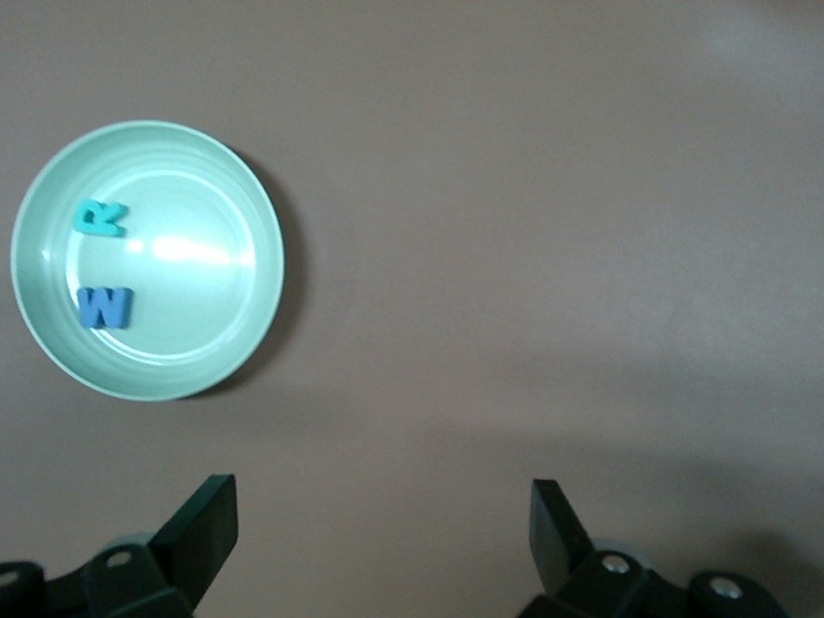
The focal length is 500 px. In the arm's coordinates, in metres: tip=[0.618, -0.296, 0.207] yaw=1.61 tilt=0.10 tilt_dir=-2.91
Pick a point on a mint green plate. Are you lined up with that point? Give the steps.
Mint green plate: at (198, 251)
Going straight down, the gripper lands at: (408, 398)
Error right in the image ≈ -0.155 m
Error up in the image ≈ 0.114 m
Image right, in the arm's axes = (cos(yaw), sin(yaw)) = (cos(1.61), sin(1.61)) = (-0.039, 0.999)
Image up, in the arm's axes = (-sin(yaw), cos(yaw)) = (-0.999, -0.039)
Move = error right × image right + error up × image up = -0.155 × (-0.039, 0.999) + 0.114 × (-0.999, -0.039) = (-0.108, -0.159) m
New position = tip + move = (0.618, -0.296) + (-0.108, -0.159) = (0.510, -0.455) m
Length of the move = √((-0.108)² + (-0.159)²) = 0.192 m
Lined up (within 0.02 m)? 0.192 ≥ 0.02, so no
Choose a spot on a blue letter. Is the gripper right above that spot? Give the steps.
Blue letter: at (104, 305)
Going straight down, the gripper lands at: (408, 398)
Error right in the image ≈ -0.224 m
Error up in the image ≈ 0.076 m
Image right, in the arm's axes = (cos(yaw), sin(yaw)) = (cos(1.61), sin(1.61)) = (-0.039, 0.999)
Image up, in the arm's axes = (-sin(yaw), cos(yaw)) = (-0.999, -0.039)
Move = error right × image right + error up × image up = -0.224 × (-0.039, 0.999) + 0.076 × (-0.999, -0.039) = (-0.067, -0.227) m
New position = tip + move = (0.618, -0.296) + (-0.067, -0.227) = (0.551, -0.523) m
Length of the move = √((-0.067)² + (-0.227)²) = 0.237 m
Lined up (within 0.02 m)? 0.237 ≥ 0.02, so no
